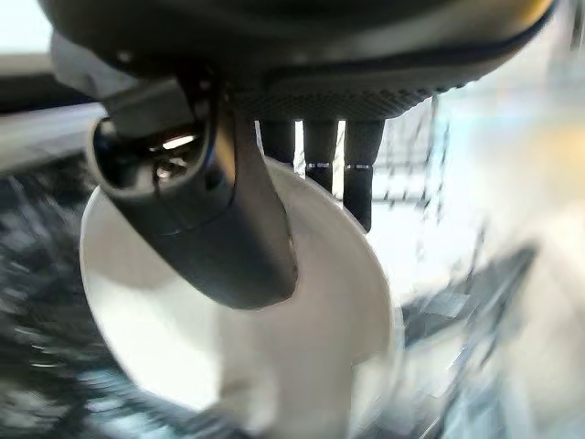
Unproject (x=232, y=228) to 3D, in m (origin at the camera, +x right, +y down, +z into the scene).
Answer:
(-0.014, 0.000, 0.065)

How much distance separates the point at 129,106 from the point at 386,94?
5.2 centimetres

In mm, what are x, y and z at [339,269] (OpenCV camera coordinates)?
(21, 18, 123)

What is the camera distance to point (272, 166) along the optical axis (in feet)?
0.33

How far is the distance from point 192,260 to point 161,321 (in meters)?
0.10

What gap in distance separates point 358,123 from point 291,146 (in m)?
0.03

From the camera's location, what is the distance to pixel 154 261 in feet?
0.47

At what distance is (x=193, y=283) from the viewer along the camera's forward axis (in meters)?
0.08

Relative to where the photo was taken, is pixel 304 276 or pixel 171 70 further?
pixel 304 276

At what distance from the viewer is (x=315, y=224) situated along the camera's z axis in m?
0.11

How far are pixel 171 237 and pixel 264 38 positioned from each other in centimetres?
4.3

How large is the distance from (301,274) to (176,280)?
66 mm

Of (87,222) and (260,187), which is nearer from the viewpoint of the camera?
(260,187)

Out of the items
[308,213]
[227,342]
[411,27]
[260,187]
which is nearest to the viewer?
[411,27]

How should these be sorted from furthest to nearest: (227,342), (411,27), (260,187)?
(227,342)
(260,187)
(411,27)

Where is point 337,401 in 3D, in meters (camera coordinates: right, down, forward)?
(0.023, 0.087, 0.140)

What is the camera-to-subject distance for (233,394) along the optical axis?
0.15 m

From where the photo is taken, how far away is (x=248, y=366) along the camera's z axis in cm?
15.8

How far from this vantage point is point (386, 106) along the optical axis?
72 millimetres

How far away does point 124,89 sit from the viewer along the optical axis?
4.7 cm

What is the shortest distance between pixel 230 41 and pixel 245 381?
164mm

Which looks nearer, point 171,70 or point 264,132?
point 171,70

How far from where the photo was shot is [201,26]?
4.1 cm
